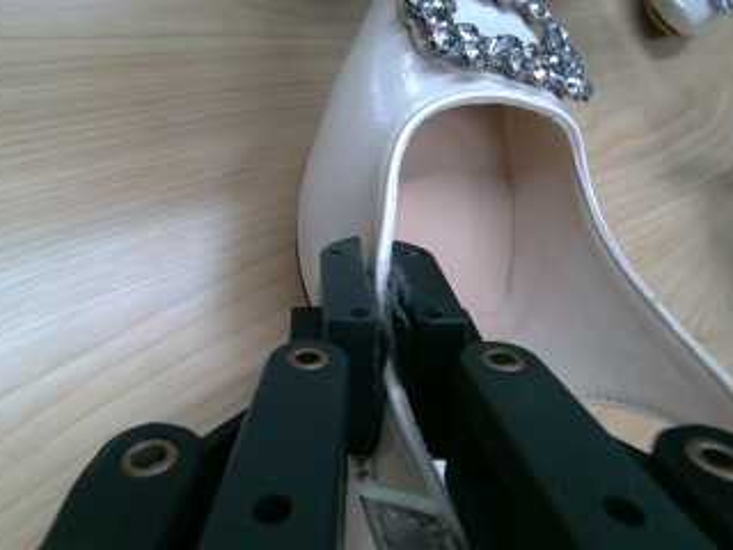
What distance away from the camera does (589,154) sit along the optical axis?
280 millimetres

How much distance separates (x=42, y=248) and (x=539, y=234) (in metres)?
0.158

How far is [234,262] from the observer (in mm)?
157

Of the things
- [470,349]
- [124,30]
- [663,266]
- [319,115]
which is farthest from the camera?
[663,266]

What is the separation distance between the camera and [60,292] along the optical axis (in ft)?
0.421

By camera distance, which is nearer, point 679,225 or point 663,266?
point 663,266

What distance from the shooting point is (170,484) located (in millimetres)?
54

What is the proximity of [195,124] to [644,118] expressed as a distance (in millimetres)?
284

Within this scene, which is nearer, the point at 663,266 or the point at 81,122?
the point at 81,122

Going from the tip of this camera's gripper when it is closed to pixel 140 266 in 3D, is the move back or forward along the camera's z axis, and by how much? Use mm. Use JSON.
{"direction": "forward", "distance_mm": 29}

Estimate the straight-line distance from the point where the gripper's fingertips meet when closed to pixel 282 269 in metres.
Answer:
0.060

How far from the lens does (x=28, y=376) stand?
11.9cm

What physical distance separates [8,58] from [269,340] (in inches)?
4.55

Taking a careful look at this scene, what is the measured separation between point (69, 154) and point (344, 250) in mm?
95

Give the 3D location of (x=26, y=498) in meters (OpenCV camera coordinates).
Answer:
(-0.082, 0.054, 0.112)

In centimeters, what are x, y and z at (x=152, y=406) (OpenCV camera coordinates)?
(-5.9, 3.6, 13.2)

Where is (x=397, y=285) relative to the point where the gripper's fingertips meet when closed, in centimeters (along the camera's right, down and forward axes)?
(0.6, 0.0, -1.4)

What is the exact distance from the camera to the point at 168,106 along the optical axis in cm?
16.1

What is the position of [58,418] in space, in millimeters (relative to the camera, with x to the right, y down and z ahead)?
(-79, 37, 120)

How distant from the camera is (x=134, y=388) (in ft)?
0.430

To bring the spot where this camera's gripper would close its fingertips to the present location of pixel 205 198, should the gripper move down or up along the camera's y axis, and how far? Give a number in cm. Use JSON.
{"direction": "up", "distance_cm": 2.7}

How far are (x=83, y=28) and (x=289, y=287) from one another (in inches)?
4.25

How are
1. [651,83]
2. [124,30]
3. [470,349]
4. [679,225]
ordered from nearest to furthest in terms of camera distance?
1. [470,349]
2. [124,30]
3. [679,225]
4. [651,83]

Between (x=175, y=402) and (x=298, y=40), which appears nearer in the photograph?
(x=175, y=402)

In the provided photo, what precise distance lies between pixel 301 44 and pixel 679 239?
0.787 ft

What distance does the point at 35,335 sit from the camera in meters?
0.122

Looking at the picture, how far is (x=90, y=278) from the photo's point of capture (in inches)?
5.25
